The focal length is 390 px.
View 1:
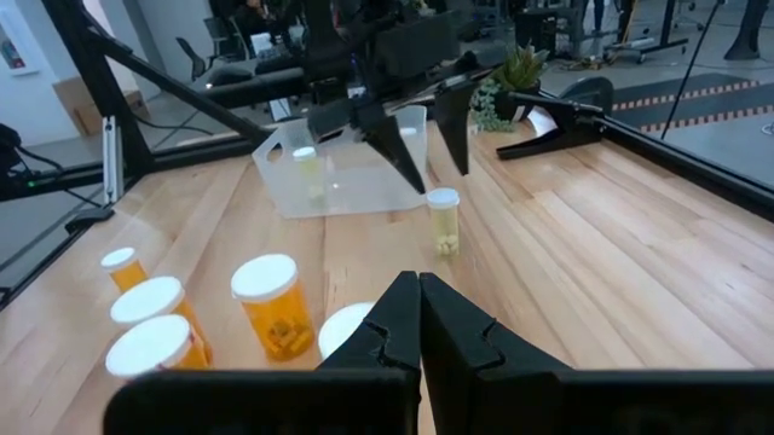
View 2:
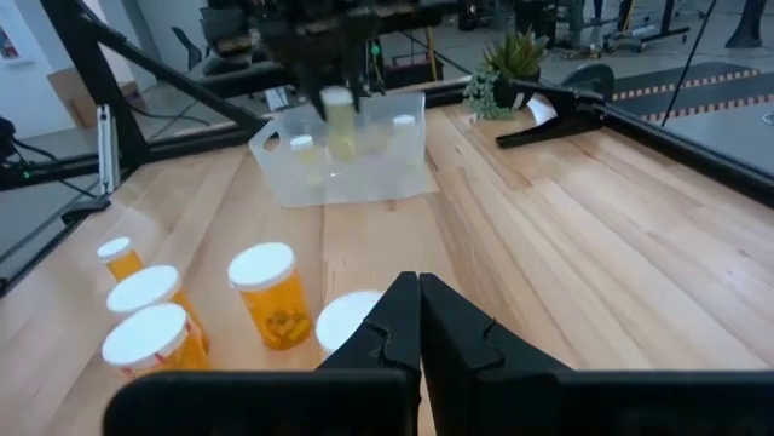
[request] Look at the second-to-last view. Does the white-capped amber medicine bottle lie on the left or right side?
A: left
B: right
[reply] A
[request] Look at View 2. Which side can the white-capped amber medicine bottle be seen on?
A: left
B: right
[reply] A
